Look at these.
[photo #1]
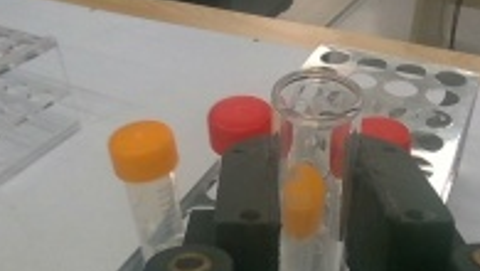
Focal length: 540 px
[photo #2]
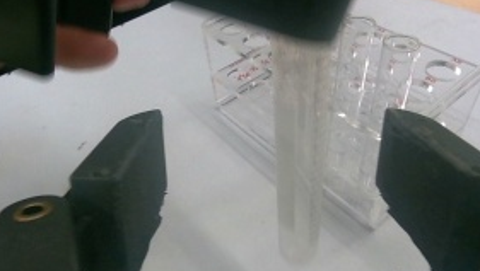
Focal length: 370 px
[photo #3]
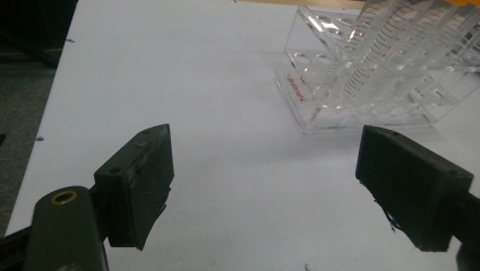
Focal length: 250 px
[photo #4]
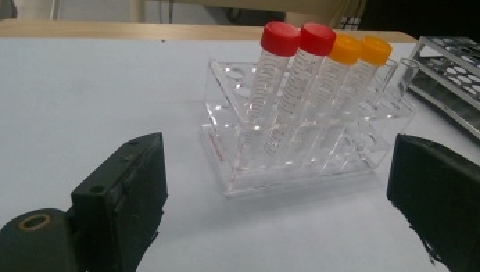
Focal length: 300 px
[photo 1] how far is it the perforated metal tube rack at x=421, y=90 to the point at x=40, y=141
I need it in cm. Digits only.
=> 26.5
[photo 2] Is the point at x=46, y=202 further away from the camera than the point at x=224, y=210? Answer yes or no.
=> no
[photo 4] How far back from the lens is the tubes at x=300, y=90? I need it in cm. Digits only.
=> 19.3
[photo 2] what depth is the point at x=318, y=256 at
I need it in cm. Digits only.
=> 20.2
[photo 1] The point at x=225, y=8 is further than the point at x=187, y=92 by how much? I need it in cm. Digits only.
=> 131.2
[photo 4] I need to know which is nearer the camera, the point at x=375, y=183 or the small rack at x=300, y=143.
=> small rack at x=300, y=143
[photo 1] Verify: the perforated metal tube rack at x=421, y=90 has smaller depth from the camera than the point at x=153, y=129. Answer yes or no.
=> no
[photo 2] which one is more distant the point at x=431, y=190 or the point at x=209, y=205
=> point at x=209, y=205
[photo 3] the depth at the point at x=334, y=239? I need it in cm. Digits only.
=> 15.4
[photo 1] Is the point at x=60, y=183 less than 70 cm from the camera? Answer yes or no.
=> yes
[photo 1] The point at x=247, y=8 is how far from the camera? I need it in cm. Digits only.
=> 194.8
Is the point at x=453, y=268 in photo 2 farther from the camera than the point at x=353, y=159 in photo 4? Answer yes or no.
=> no
